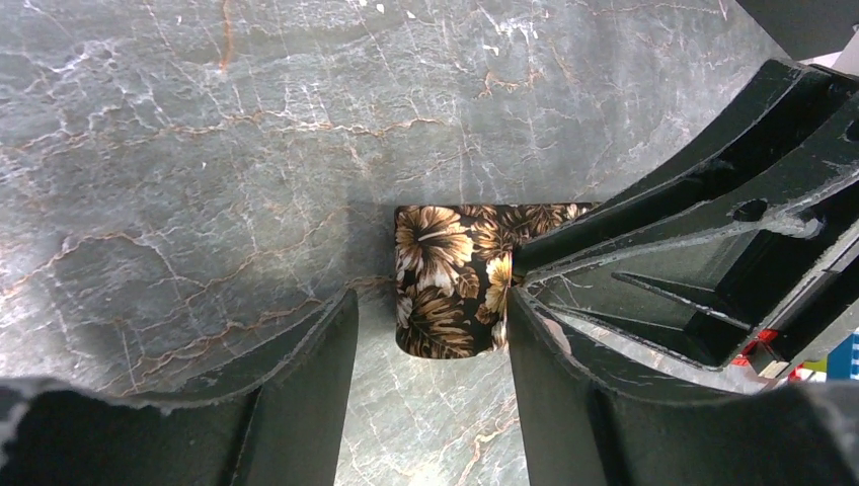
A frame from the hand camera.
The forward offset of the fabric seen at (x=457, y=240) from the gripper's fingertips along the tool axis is 0.6cm.
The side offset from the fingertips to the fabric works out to 0.8cm right.
